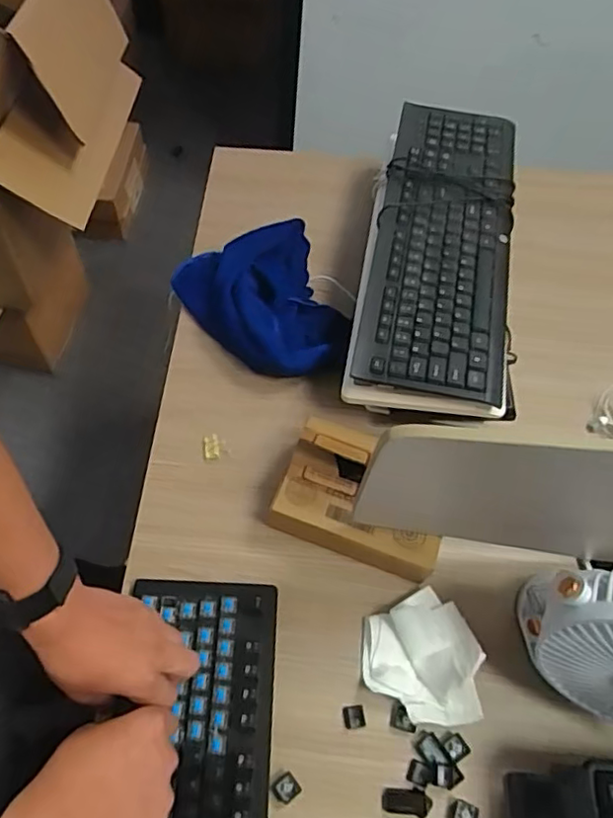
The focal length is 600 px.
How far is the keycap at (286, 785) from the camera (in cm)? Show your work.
Edge pixels: (276, 776), (295, 798)
True size ≈ 2.5 cm
Apparent size = √((295 − 276)² + (798 − 776)²) = 29 px
Depth = focal length × true size / apparent size = 600 × 2.5 / 29 = 51.7 cm
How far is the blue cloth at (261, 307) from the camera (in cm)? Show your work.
Edge pixels: (243, 233), (309, 376)
True size ≈ 18.9 cm
Apparent size = √((309 − 243)² + (376 − 233)²) = 157 px
Depth = focal length × true size / apparent size = 600 × 18.9 / 157 = 72.2 cm
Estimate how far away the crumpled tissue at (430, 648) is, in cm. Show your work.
Edge pixels: (426, 585), (426, 725)
True size ≈ 12.6 cm
Apparent size = 725 − 585 = 140 px
Depth = focal length × true size / apparent size = 600 × 12.6 / 140 = 54.0 cm
